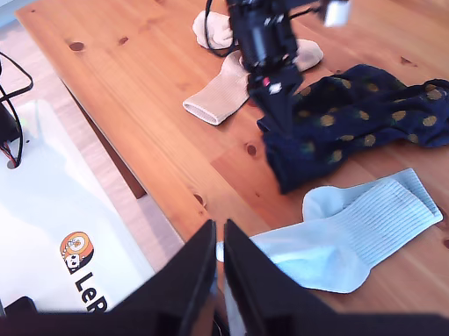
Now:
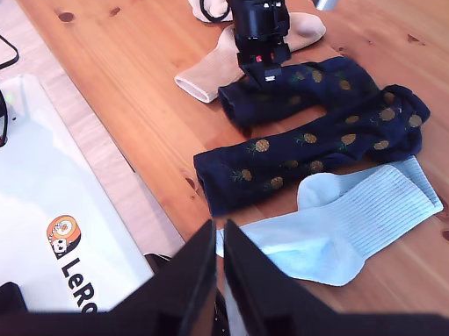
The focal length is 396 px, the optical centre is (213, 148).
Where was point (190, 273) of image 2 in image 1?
on the gripper
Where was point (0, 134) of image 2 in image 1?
[14, 156]
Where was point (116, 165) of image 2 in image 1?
[119, 191]
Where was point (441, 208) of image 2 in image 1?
[441, 218]
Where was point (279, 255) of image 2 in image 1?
[287, 264]
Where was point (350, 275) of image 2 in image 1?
[356, 282]
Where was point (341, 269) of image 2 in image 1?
[347, 277]
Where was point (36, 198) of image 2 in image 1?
[49, 216]
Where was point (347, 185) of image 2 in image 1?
[350, 197]
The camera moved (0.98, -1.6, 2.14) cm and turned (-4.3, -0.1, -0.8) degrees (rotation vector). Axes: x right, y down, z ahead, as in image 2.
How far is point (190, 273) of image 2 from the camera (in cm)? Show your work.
In image 1: it moves with the camera, so can't triangulate
Depth by eye ≈ 9.3 cm
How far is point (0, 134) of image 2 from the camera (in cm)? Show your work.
In image 1: (14, 156)
Lens distortion: small
Corrected for the turn = (14, 156) rotated by (4.3, 0.1, 0.8) degrees = (15, 123)
Disparity in x = 15 − 0 = 15 px
Pixels from centre = 15 − 213 = -198 px
Depth = (focal length × move right − pixels from centre × move ahead) / disparity = (396 × 0.98 − (-198) × 2.14) / 15 = (388.08 − (-423.72)) / 15 = 811.8 / 15 = 54.1 cm
